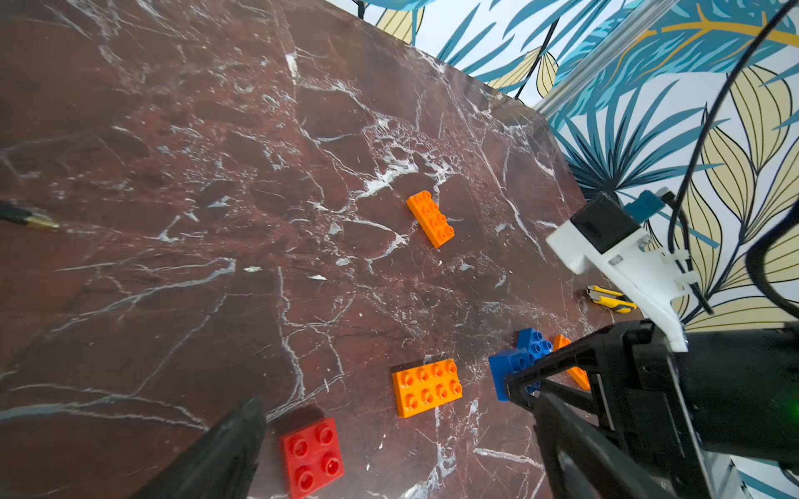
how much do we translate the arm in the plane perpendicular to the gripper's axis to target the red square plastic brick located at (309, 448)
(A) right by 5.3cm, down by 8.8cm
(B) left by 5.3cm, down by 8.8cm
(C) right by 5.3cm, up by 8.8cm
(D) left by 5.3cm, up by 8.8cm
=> B
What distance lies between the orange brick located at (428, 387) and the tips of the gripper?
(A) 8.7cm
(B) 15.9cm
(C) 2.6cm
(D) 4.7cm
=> B
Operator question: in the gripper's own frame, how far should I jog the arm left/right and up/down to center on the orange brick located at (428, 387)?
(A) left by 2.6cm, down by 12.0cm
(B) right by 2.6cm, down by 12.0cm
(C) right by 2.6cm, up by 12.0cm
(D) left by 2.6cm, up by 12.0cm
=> B
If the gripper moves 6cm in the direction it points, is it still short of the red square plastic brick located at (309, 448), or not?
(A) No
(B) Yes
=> A
